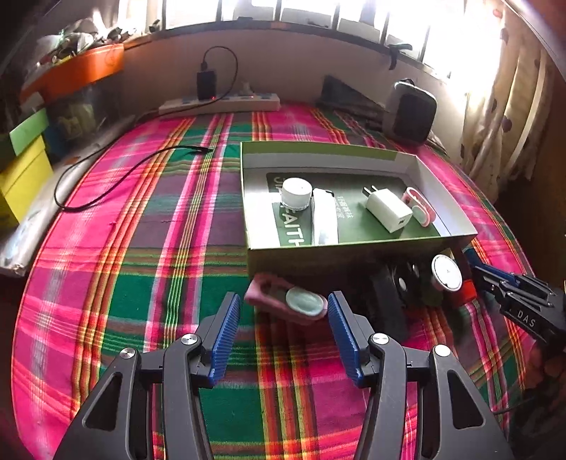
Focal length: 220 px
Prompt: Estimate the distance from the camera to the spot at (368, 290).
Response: The image puts the spot at (368, 290) at a depth of 13.4 cm.

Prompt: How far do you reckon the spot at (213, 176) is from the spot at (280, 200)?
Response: Measured in 3D, the distance from the spot at (213, 176) to the spot at (280, 200) is 8.3 cm.

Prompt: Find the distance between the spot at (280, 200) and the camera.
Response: Measured from the camera, the spot at (280, 200) is 20.8 cm away.

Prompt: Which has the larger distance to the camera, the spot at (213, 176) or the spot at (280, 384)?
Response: Between the spot at (213, 176) and the spot at (280, 384), the one lying at greater depth is the spot at (213, 176).

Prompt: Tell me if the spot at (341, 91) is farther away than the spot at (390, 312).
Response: yes

